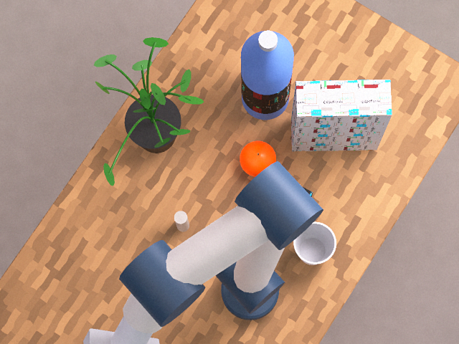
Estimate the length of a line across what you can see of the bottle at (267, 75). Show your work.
Real span ≈ 8.5 cm
Opposite edges: (241, 75), (291, 75)
Apparent span = 291 - 241 = 50 px
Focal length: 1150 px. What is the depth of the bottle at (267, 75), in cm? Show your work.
Depth = focal length × real span / apparent span = 1150 × 8.5 / 50 = 195.5 cm
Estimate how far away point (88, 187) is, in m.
2.098
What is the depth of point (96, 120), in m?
3.058
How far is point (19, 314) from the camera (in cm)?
204.6
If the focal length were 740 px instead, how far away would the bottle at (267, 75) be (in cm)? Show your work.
Depth = focal length × real span / apparent span = 740 × 8.5 / 50 = 125.8 cm
